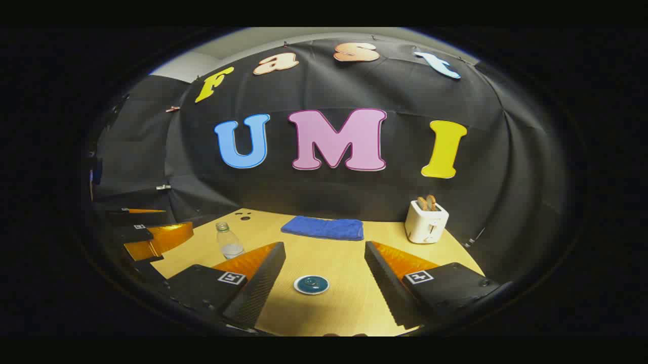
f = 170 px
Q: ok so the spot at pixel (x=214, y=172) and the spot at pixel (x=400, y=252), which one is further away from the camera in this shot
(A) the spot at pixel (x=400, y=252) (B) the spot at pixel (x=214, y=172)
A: (B) the spot at pixel (x=214, y=172)
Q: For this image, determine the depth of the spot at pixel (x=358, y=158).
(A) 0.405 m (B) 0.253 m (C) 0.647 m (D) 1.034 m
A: (C) 0.647 m
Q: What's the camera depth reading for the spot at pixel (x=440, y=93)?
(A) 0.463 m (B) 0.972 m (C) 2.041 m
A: (A) 0.463 m
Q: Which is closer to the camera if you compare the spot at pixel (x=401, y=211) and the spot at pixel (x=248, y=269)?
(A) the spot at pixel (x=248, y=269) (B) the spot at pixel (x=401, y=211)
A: (A) the spot at pixel (x=248, y=269)
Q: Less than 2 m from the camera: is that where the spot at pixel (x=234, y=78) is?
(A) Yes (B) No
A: (A) Yes
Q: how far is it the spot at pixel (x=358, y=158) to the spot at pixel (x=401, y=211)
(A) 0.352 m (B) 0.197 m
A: (A) 0.352 m
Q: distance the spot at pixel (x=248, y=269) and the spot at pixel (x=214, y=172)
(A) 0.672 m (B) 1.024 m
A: (B) 1.024 m
